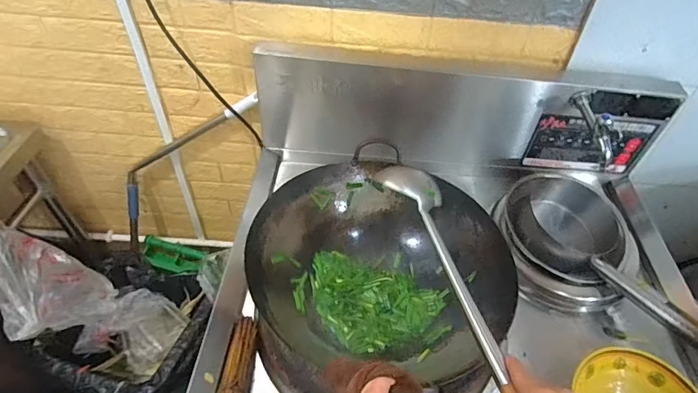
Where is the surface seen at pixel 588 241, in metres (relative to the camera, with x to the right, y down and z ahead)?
(0.504, 0.094, 0.887)

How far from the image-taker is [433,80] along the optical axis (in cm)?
108.3

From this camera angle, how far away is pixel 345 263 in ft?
2.59

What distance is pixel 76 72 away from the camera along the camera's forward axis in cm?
95.8

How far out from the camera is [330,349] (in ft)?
2.11

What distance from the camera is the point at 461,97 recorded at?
3.543ft

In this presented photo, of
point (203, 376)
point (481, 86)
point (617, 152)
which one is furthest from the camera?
point (481, 86)

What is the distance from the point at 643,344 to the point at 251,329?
2.301 ft

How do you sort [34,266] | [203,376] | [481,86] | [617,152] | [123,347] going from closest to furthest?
1. [203,376]
2. [34,266]
3. [617,152]
4. [481,86]
5. [123,347]

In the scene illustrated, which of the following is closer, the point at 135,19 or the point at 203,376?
the point at 203,376

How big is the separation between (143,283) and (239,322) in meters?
0.55

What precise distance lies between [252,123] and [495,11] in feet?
1.91

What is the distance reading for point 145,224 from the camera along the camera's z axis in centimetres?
132.1

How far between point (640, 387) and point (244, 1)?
0.95m

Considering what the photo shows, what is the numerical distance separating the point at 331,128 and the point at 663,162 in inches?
33.73

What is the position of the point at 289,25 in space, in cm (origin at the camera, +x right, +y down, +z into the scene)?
(-11.7, -33.9, 85.0)

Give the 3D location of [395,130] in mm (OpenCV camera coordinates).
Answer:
(131, -186, 1192)

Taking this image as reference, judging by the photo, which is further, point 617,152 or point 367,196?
point 617,152

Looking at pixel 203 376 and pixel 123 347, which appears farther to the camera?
pixel 123 347

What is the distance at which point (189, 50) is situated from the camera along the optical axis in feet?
2.93

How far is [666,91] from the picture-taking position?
0.80m

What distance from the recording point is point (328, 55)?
888 mm

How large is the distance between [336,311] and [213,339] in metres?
0.20
